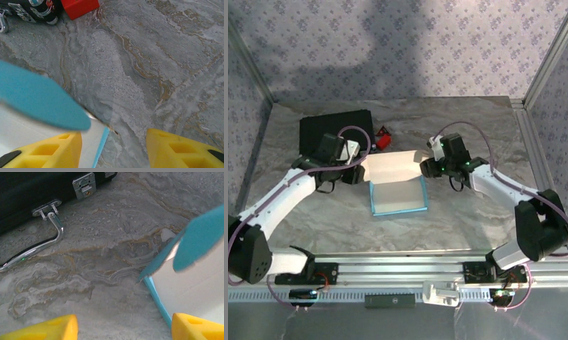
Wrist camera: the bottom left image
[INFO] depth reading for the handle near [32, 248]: 21.3 cm
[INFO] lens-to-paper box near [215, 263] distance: 23.0 cm
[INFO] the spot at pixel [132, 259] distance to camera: 22.7 cm
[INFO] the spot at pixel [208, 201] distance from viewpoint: 24.2 cm
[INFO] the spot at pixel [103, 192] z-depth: 23.7 cm
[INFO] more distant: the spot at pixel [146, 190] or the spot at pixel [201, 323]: The spot at pixel [146, 190]
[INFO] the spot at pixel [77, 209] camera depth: 23.3 cm
